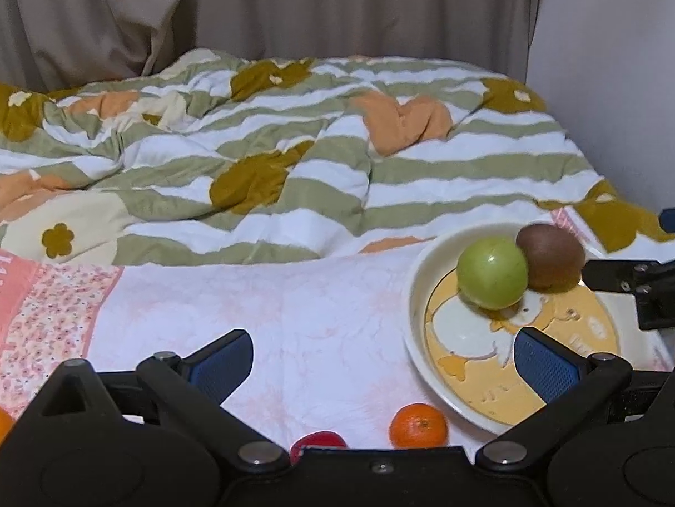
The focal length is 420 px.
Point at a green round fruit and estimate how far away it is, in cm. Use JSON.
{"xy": [491, 271], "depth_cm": 29.2}
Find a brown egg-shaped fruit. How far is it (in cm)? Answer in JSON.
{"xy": [555, 254], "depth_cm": 31.5}
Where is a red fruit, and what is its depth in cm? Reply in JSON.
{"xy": [327, 437], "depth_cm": 22.6}
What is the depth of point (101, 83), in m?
1.015
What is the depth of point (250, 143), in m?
0.801
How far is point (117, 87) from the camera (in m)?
0.976
